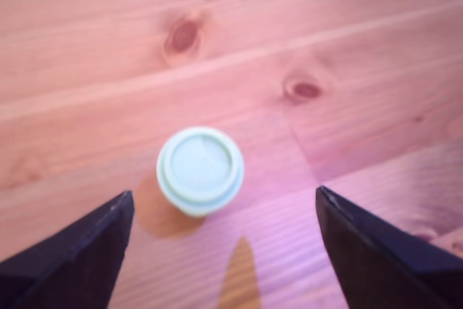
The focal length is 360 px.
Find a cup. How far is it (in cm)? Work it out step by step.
Position in the image: (200, 164)
Edge pixels: (161, 189), (239, 150)
Span in pixels = sqrt((239 - 161)^2 + (189 - 150)^2) = 87 px
Real span ≈ 3.7 cm
Depth = focal length * real span / span in pixels = 360 * 3.7 / 87 = 15.3 cm
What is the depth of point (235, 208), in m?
0.187
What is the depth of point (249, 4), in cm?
25.2
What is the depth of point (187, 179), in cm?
15.0
